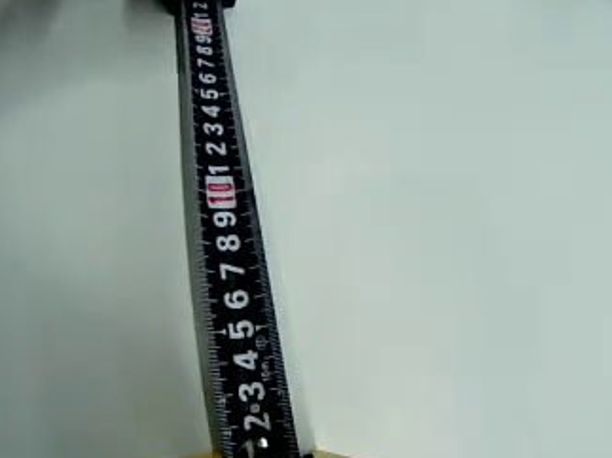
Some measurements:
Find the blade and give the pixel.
(230, 237)

